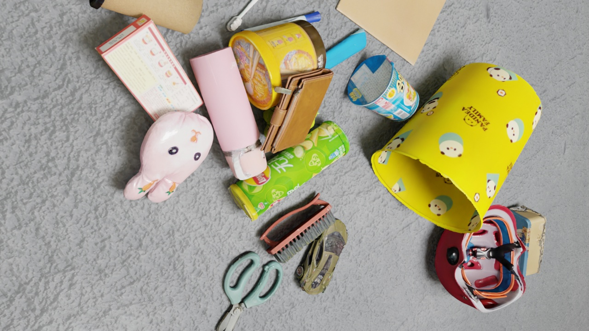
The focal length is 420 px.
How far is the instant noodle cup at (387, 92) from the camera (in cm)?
77.1
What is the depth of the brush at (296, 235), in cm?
77.9
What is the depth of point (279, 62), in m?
0.592
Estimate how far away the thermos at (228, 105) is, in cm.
64.3
